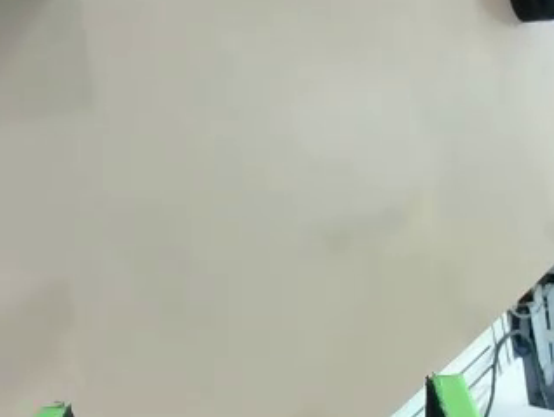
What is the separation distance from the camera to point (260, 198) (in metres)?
0.410

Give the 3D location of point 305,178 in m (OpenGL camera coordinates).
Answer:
(0.020, 0.021, -0.439)

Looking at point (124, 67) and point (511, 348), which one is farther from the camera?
point (511, 348)

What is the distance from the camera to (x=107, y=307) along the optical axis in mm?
331

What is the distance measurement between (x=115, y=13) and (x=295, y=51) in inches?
5.61

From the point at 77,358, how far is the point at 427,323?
316mm

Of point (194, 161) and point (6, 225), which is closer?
point (6, 225)

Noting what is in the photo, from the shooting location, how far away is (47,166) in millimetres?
314

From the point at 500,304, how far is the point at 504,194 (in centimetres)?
11.3

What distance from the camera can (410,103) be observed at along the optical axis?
53.1cm

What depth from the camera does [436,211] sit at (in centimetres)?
54.5

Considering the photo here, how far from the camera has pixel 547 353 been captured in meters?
2.686

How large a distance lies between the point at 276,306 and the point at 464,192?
0.837 ft

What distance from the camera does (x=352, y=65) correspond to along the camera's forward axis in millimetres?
483

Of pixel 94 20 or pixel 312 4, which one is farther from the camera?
pixel 312 4

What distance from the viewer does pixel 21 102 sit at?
1.002ft

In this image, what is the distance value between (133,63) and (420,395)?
560 millimetres

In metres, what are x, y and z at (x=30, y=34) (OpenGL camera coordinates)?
(-0.129, 0.093, -0.310)

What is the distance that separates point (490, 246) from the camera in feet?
1.998

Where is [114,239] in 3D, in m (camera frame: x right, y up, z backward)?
(-0.088, -0.017, -0.337)

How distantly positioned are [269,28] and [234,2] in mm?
33

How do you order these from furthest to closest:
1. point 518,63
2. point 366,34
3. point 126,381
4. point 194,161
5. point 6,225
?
point 518,63, point 366,34, point 194,161, point 126,381, point 6,225

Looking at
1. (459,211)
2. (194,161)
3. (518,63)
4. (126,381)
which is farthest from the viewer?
(518,63)
